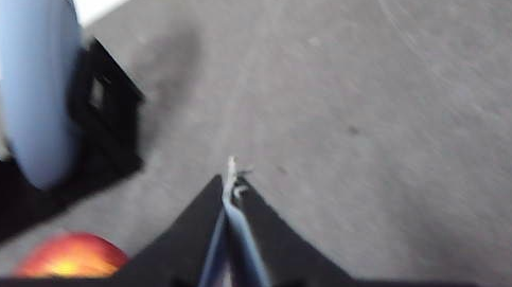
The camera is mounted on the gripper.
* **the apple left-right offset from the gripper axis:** Left: 8.2 cm.
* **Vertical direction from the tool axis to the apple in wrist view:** Down.
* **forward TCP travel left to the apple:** 9.5 cm.
